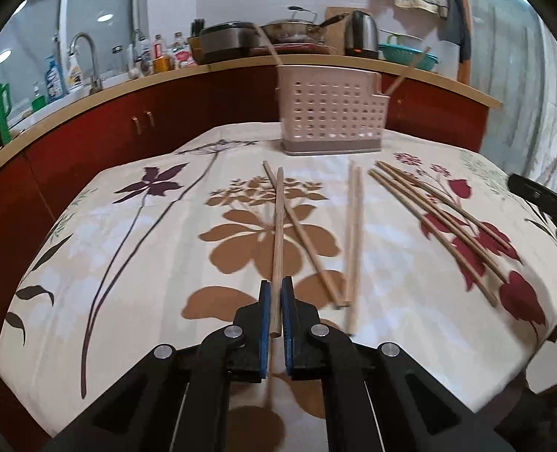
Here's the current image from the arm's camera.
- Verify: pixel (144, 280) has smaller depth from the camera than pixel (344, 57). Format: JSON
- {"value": true}
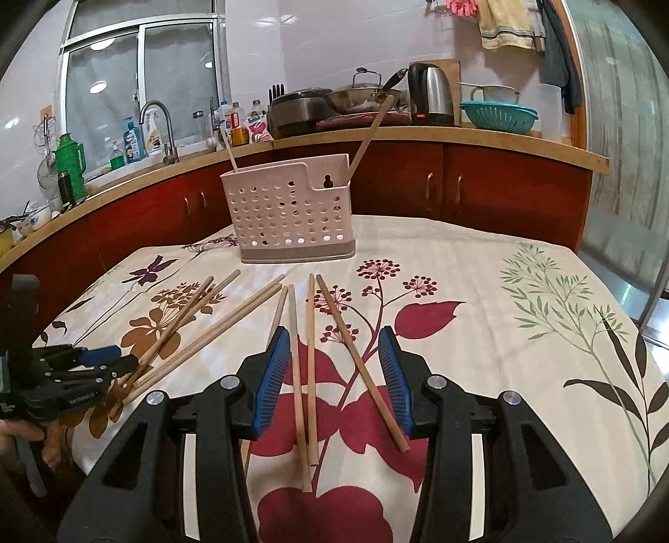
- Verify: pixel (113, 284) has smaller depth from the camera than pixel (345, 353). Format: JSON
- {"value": false}
